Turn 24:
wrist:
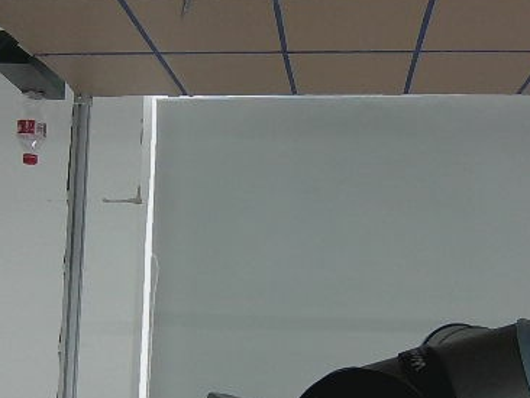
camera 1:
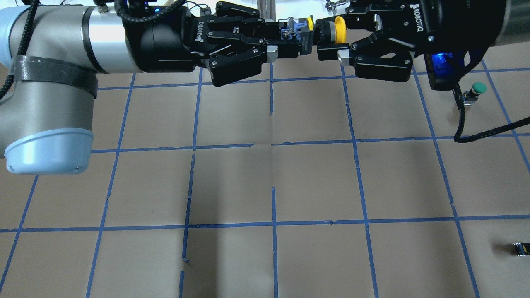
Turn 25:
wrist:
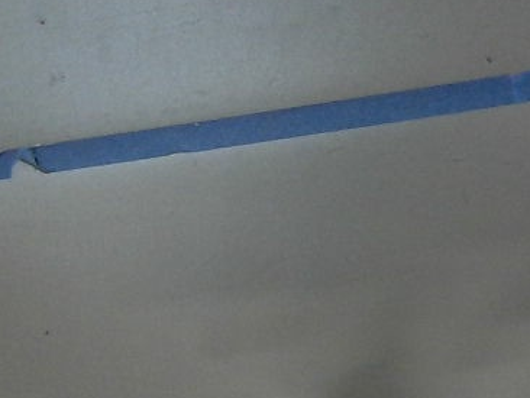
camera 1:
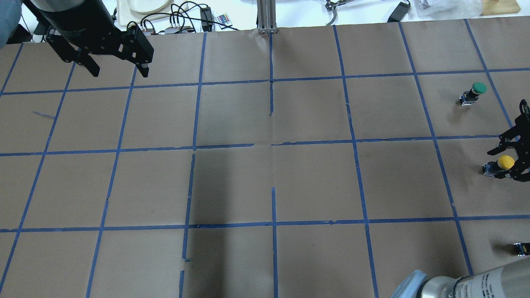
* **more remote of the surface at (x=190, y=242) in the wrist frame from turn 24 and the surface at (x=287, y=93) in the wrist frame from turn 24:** the surface at (x=190, y=242) in the wrist frame from turn 24
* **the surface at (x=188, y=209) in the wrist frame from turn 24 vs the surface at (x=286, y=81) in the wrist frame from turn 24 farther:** the surface at (x=188, y=209) in the wrist frame from turn 24
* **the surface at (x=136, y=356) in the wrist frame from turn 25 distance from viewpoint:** 0.7 feet
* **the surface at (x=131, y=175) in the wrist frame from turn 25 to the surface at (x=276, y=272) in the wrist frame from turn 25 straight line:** 0.2 feet
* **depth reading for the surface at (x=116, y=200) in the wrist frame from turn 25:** 0.7 feet
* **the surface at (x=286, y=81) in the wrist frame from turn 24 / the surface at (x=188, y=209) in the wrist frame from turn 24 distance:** 3.9 feet
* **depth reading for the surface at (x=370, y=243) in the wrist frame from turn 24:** 7.8 feet
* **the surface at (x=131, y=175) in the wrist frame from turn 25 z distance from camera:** 0.7 feet
